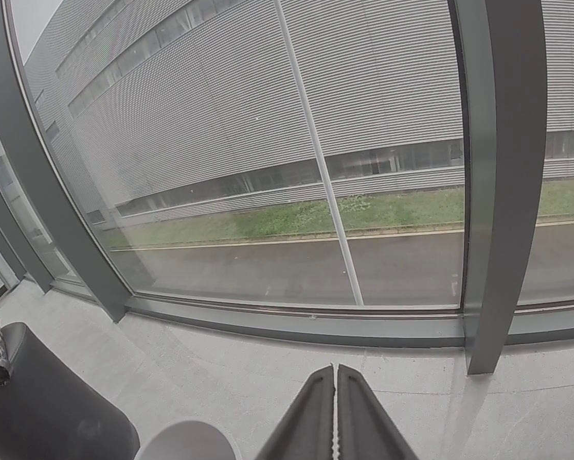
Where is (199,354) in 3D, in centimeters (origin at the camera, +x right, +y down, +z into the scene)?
(-29.8, 40.9, 83.6)

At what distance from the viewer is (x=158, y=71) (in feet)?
1.793

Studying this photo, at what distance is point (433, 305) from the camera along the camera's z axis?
63.4cm

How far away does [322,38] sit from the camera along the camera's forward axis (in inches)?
15.75

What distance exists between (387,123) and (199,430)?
65.8 centimetres

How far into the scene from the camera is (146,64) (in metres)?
0.545

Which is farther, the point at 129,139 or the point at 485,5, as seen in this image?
the point at 129,139

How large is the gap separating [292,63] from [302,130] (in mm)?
130

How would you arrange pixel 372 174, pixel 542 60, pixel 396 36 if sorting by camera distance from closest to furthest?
pixel 542 60 → pixel 396 36 → pixel 372 174

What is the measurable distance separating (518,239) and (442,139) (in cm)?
22.0

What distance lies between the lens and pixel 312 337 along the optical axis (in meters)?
0.733

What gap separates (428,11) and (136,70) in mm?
647

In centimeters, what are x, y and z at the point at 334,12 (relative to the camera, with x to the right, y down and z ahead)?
(6.7, -36.7, 36.9)

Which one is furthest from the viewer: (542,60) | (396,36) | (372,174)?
(372,174)

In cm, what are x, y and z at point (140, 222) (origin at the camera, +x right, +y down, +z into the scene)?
(-50.7, -2.4, 87.7)

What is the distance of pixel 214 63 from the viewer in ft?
1.622

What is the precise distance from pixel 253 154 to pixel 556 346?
2.922 feet

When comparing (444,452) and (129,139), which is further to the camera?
(129,139)

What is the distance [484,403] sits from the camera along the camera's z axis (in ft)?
1.400

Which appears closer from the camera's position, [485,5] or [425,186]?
[485,5]

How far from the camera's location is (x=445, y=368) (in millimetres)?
537

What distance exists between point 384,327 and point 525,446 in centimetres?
44.7

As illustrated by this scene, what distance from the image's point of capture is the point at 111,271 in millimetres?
1091
